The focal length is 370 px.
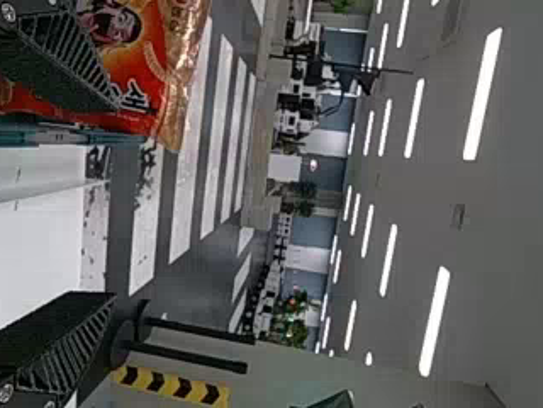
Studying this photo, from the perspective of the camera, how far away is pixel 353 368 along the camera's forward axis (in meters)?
2.935

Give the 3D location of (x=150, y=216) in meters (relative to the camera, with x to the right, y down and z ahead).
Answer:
(-0.896, 0.094, 2.654)

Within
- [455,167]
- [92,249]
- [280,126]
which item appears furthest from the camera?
[280,126]

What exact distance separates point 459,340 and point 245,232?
15.221 ft

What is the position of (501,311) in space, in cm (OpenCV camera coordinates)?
(174.4, 82.3, 291.3)

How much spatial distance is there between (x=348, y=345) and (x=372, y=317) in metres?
2.146

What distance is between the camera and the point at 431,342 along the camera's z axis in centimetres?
407.8

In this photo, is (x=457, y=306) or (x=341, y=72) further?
(x=341, y=72)

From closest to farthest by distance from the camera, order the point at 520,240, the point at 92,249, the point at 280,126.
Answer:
1. the point at 92,249
2. the point at 520,240
3. the point at 280,126

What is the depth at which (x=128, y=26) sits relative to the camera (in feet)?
1.142

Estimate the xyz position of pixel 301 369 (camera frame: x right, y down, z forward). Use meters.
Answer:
(0.218, 1.248, 2.789)

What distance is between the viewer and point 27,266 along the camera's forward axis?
0.468 m

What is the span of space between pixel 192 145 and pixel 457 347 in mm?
3099

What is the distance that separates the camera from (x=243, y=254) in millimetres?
7614

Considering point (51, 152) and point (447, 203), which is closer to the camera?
point (51, 152)

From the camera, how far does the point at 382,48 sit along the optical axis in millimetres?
9968

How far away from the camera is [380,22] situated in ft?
36.496

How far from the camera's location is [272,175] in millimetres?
8880

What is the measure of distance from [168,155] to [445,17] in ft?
14.837

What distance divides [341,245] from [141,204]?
10503 mm

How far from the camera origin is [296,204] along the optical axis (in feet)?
47.737

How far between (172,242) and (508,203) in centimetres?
278.7

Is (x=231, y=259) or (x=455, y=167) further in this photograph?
(x=231, y=259)
